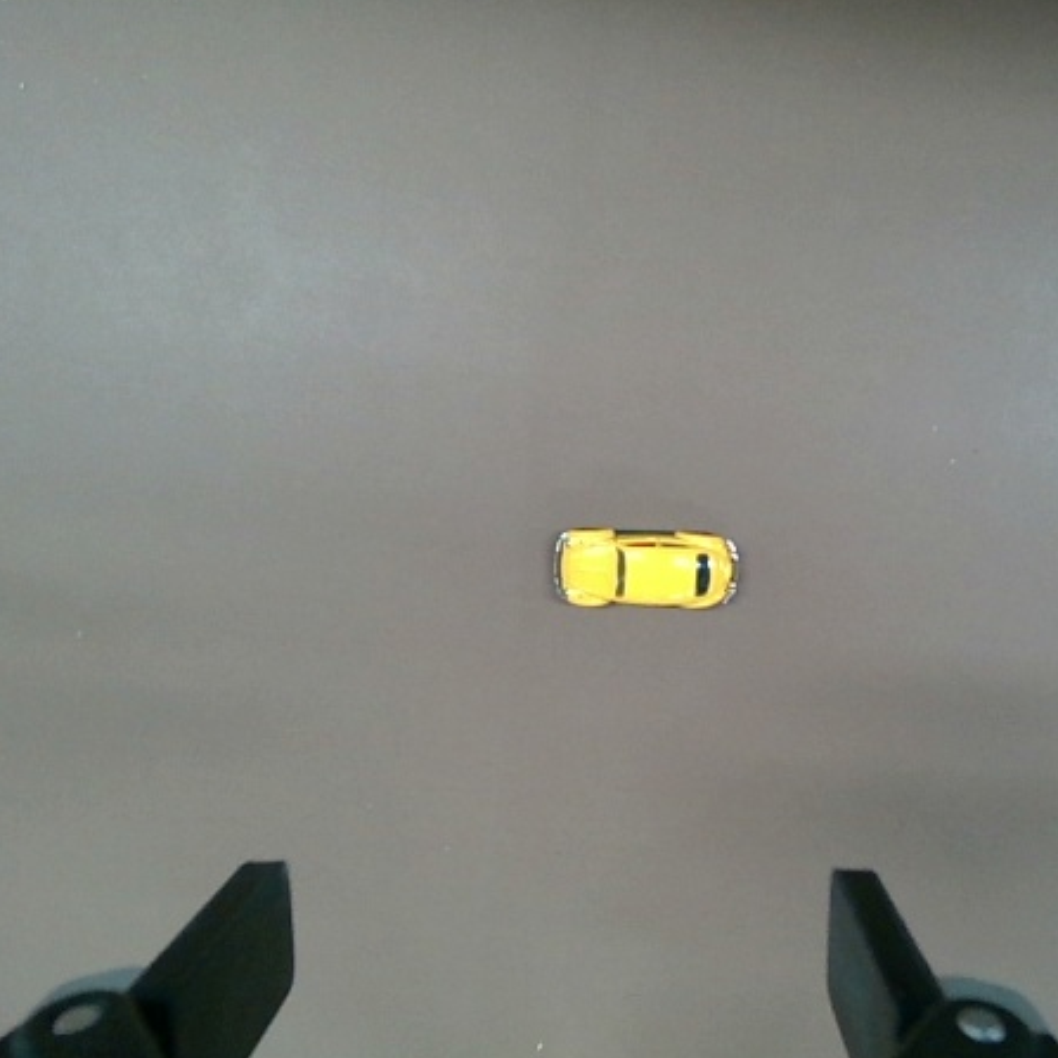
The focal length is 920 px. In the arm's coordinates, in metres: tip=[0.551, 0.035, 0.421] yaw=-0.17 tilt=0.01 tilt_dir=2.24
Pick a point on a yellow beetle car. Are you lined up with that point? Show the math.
Yellow beetle car: pixel (604, 564)
Where the gripper would land: (610, 585)
Error right in the picture ≈ -0.004 m
Error up in the picture ≈ 0.012 m
Picture right, in the arm's axes = (cos(yaw), sin(yaw)) = (cos(-0.17), sin(-0.17)) = (0.986, -0.169)
Picture up, in the arm's axes = (-sin(yaw), cos(yaw)) = (0.169, 0.986)
Move = error right × picture right + error up × picture up = -0.004 × (0.986, -0.169) + 0.012 × (0.169, 0.986) = (-0.002, 0.013) m
Goal = tip + move = (0.551, 0.035) + (-0.002, 0.013) = (0.549, 0.048) m
Length of the move = √((-0.002)² + 0.013²) = 0.013 m
Lined up (within 0.02 m)? 0.013 < 0.02, so yes
